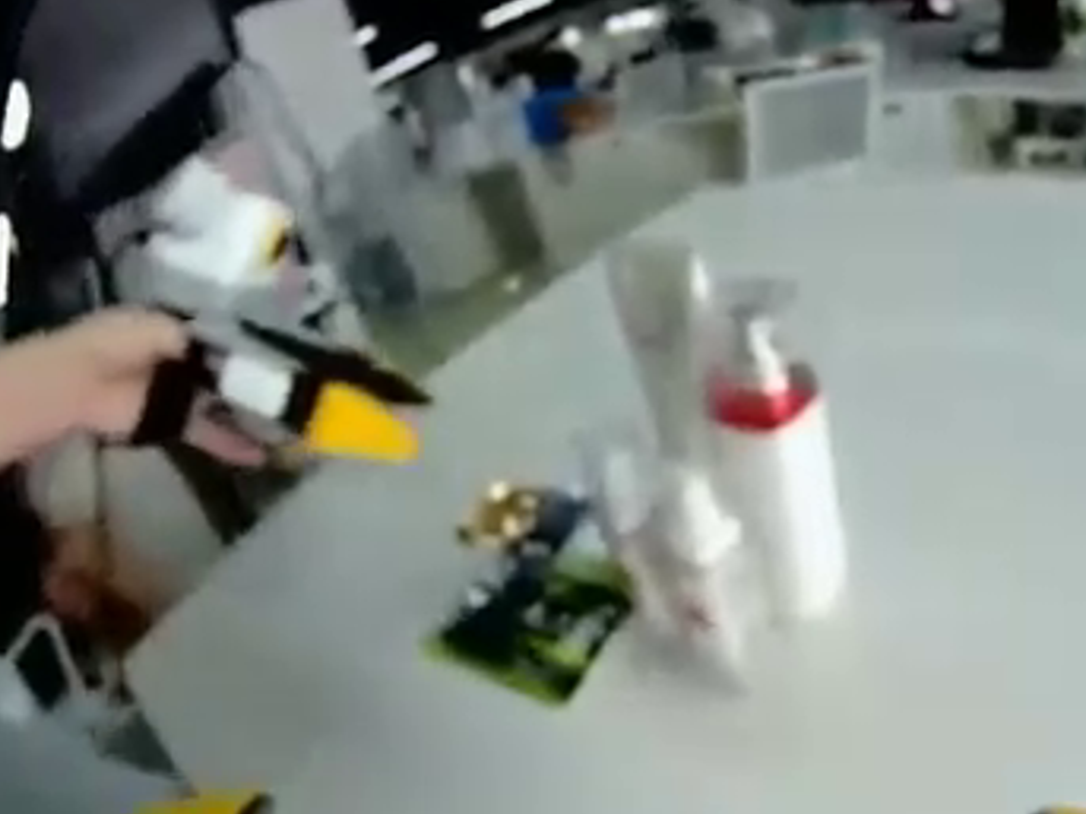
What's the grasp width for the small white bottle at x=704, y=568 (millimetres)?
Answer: 33 millimetres
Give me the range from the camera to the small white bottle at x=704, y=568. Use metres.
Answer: 0.258 metres
